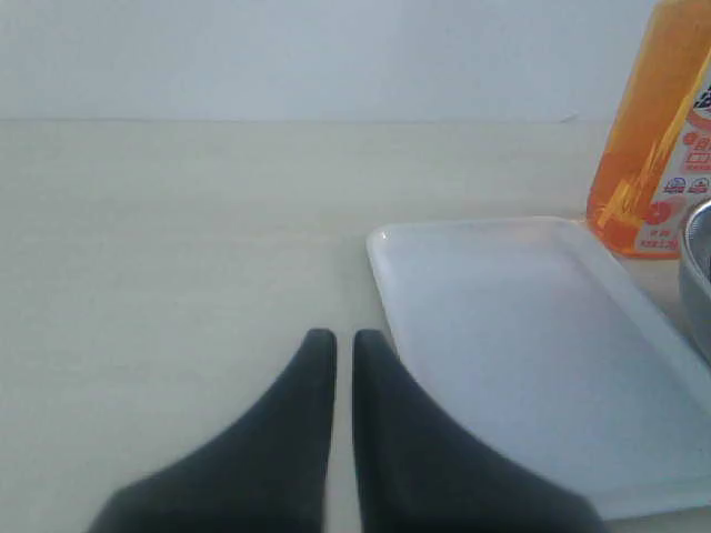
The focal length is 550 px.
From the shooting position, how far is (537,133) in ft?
2.18

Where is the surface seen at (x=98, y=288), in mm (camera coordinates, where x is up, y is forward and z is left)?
(-32, 388, 180)

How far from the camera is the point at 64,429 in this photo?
0.29 m

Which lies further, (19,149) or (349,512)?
(19,149)

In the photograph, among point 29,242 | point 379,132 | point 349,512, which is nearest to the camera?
point 349,512

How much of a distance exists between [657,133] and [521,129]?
31.4 cm

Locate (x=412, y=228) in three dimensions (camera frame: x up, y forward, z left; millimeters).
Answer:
(12, 465, -51)

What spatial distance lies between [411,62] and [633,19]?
260 millimetres

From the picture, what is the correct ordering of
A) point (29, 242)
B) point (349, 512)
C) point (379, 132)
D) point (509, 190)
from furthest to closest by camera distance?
point (379, 132), point (509, 190), point (29, 242), point (349, 512)

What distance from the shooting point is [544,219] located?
0.48 meters

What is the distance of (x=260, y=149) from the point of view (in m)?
0.59

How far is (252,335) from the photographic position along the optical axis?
35.2cm

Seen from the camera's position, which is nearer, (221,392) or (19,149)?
(221,392)

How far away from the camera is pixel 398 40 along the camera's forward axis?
23.90 inches

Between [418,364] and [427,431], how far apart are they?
0.27m

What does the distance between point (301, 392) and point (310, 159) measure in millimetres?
504

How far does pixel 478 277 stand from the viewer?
413 mm

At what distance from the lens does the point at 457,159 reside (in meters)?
0.59

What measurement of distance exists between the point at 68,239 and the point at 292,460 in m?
0.43

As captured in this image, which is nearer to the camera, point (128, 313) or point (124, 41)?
point (128, 313)

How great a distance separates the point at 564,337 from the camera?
36.0 cm

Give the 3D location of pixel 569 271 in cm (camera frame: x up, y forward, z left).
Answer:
(-2.3, 42.1, -16.6)

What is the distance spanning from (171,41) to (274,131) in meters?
0.14
